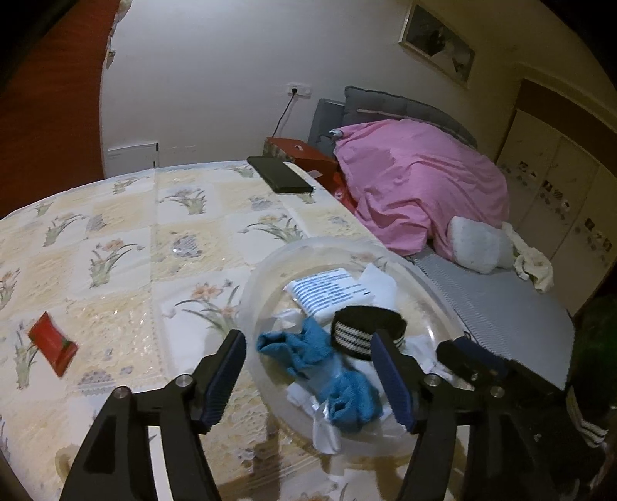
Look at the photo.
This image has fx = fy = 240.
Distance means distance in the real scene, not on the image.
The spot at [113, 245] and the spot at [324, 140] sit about 1.541m from each other.
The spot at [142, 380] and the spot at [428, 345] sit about 0.271m from each other.
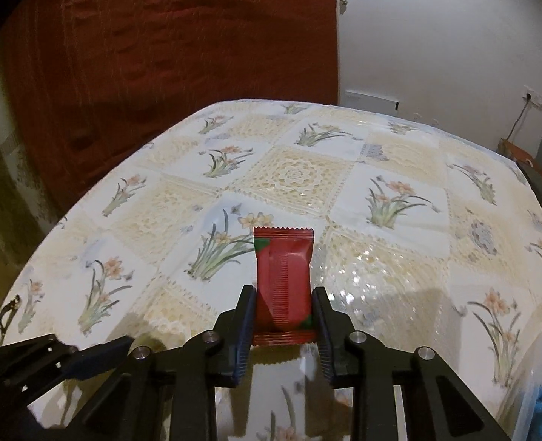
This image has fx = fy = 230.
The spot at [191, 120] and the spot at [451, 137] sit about 0.486m from each other.
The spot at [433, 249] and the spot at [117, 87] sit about 0.692m from each other.
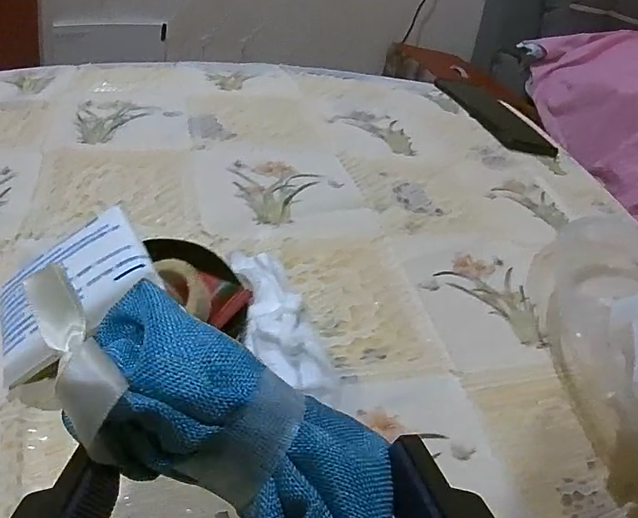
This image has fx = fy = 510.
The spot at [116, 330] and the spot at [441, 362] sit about 0.181m from each other.
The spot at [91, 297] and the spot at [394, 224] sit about 0.208m from each other.
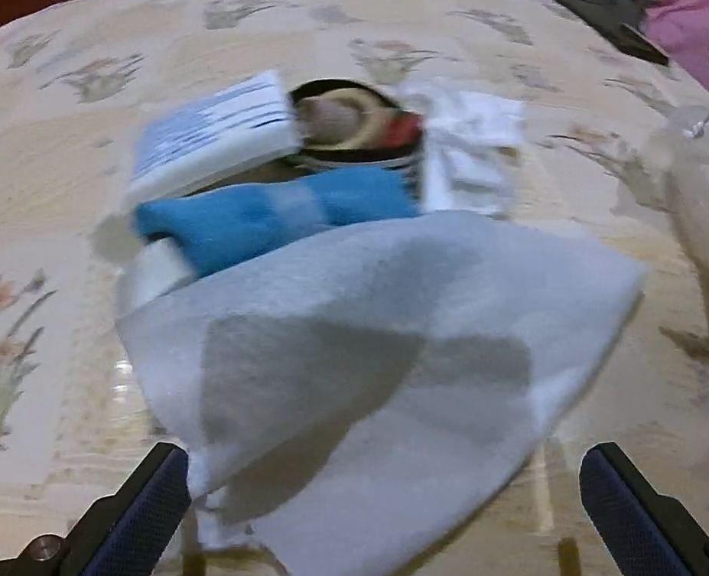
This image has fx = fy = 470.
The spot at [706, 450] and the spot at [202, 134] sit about 0.237m from each other.
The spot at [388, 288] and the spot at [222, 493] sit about 0.075m from each other.
